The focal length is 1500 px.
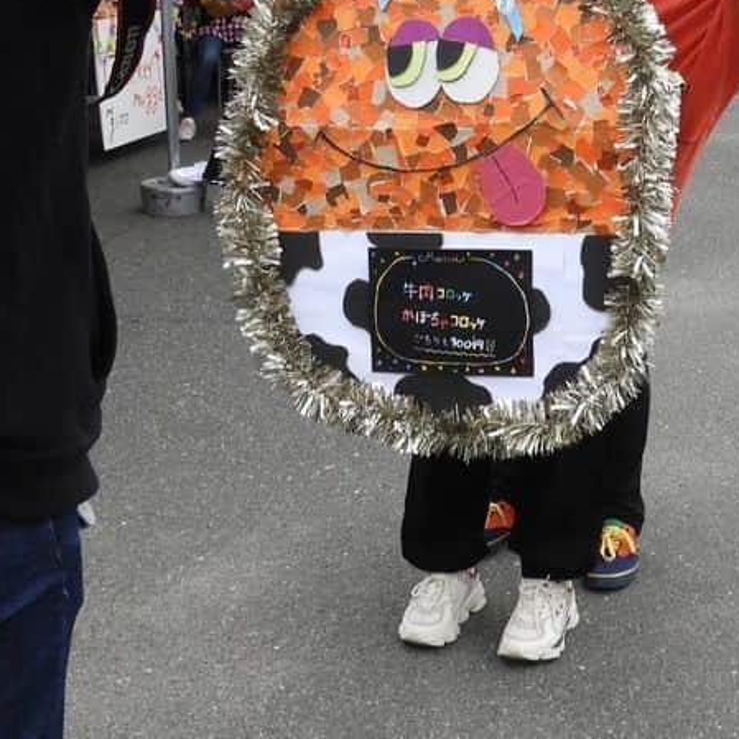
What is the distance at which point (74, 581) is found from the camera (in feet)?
5.32

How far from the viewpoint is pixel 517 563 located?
11.5ft

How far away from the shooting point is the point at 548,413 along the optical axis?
259 centimetres

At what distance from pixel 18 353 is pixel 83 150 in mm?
221

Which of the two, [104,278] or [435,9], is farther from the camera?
[435,9]

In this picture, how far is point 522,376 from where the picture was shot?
261 centimetres

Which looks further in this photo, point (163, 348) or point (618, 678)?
point (163, 348)

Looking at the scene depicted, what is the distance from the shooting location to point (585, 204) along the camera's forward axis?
2486 mm

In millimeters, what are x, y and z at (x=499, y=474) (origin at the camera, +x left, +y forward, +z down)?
(-286, 3260, 230)

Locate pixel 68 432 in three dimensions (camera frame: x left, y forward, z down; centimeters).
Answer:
(30, 154, 6)

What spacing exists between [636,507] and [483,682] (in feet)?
1.99

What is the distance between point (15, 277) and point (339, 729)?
1645 mm

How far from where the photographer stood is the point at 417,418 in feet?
8.77

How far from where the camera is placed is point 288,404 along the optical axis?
4640mm

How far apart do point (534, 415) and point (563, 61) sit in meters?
0.62

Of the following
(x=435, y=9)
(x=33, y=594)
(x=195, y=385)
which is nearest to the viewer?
(x=33, y=594)

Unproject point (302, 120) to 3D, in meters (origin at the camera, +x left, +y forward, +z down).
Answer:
(0.11, 2.55, -0.42)

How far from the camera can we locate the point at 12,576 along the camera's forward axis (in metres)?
1.51

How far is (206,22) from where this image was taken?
896 cm

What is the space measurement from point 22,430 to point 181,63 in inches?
320

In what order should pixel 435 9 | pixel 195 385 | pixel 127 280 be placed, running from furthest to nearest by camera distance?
1. pixel 127 280
2. pixel 195 385
3. pixel 435 9

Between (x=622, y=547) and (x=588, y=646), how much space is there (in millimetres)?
311
